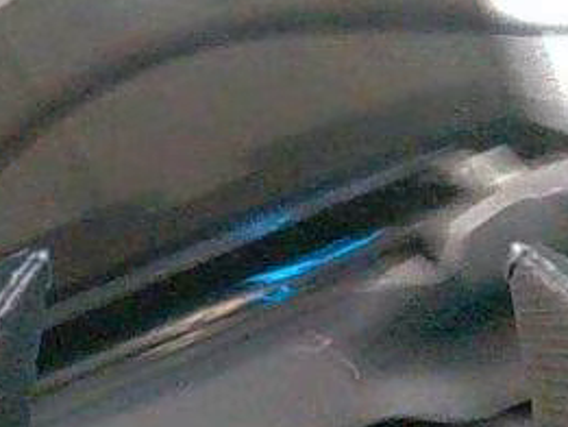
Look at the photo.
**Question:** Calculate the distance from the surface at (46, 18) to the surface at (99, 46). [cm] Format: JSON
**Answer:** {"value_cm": 2}

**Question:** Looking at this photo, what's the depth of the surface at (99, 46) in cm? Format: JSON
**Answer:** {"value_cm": 34}

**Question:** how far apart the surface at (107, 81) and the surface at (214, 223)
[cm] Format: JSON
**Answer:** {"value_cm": 8}

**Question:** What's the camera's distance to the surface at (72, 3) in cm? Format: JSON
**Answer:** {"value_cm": 33}

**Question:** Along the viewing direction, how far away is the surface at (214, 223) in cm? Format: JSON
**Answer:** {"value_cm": 38}

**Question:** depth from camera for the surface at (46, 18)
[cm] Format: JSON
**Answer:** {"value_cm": 33}

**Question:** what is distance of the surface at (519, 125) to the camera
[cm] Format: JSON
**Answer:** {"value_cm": 37}

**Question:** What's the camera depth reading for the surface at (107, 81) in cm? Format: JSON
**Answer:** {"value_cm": 35}

